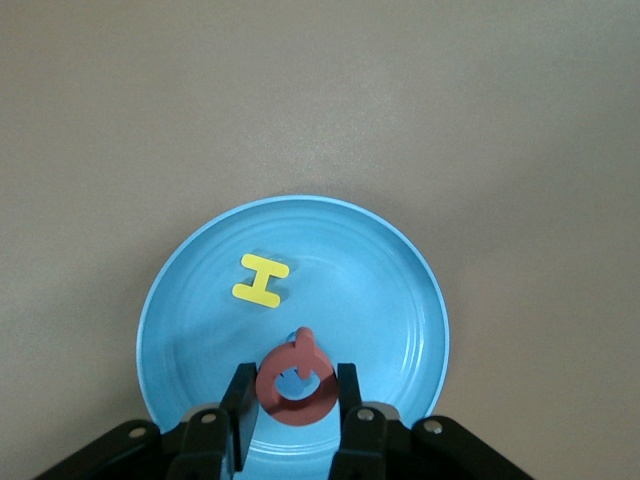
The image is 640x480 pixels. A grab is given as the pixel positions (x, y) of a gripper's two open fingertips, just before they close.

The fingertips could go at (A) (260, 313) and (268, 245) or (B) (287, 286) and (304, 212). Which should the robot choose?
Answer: A

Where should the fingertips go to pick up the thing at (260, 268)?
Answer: [[253, 319], [271, 238]]

